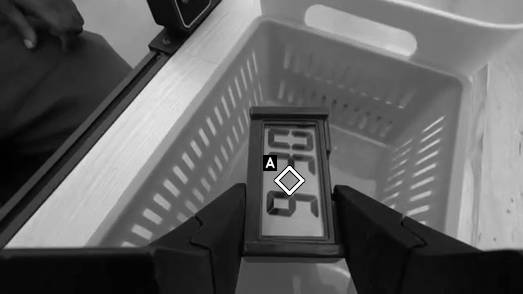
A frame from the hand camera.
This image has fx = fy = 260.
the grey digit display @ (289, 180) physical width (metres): 0.02
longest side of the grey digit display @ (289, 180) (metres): 0.04
